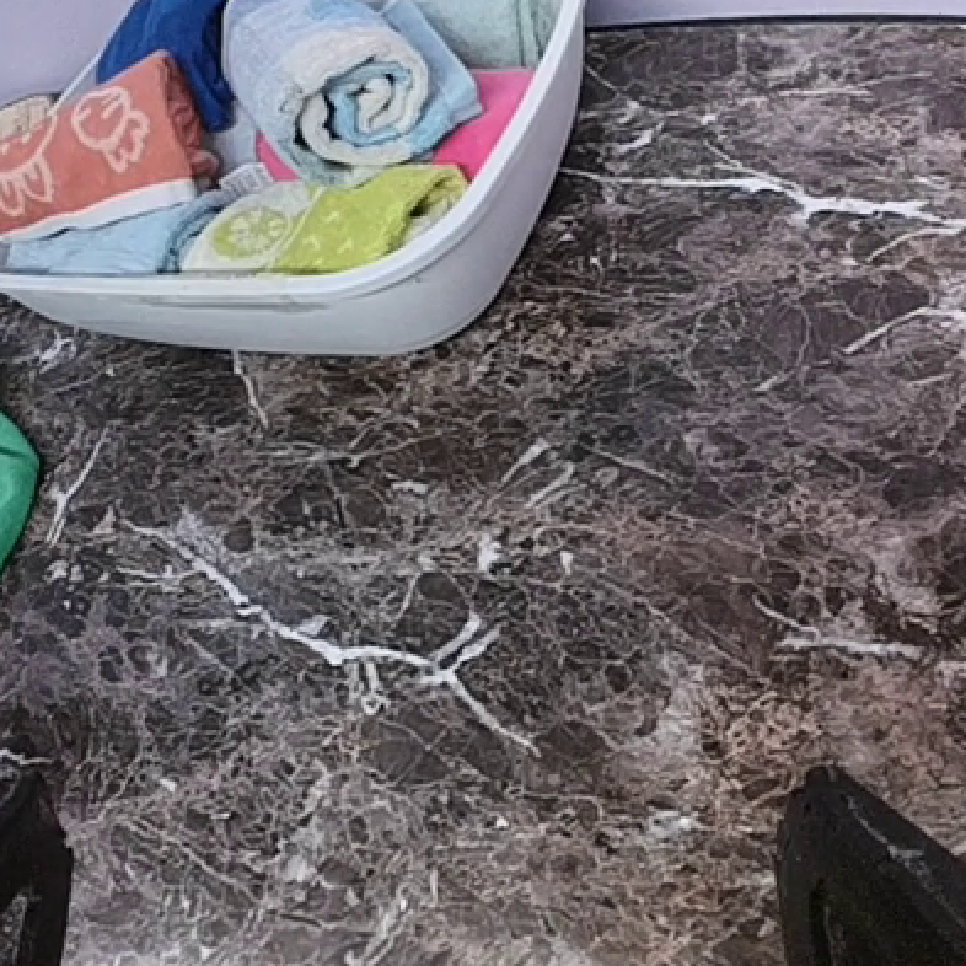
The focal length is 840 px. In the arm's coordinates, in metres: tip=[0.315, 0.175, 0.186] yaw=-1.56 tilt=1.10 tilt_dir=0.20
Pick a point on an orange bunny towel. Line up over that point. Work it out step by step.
Orange bunny towel: at (124, 153)
Spot straight below the gripper: (625, 876)
Error right in the image ~ -0.185 m
Error up in the image ~ 0.313 m
Image right, in the arm's axes = (cos(yaw), sin(yaw)) = (cos(-1.56), sin(-1.56)) = (0.011, -1.000)
Image up, in the arm's axes = (-sin(yaw), cos(yaw)) = (1.000, 0.011)
Move = error right * image right + error up * image up = -0.185 * (0.011, -1.000) + 0.313 * (1.000, 0.011) = (0.311, 0.188) m
Goal = tip + move = (0.315, 0.175) + (0.311, 0.188) = (0.626, 0.363) m
Distance to move = sqrt(0.311**2 + 0.188**2) = 0.363 m
Lined up before the move (within 0.02 m)? 0.363 >= 0.02, so no
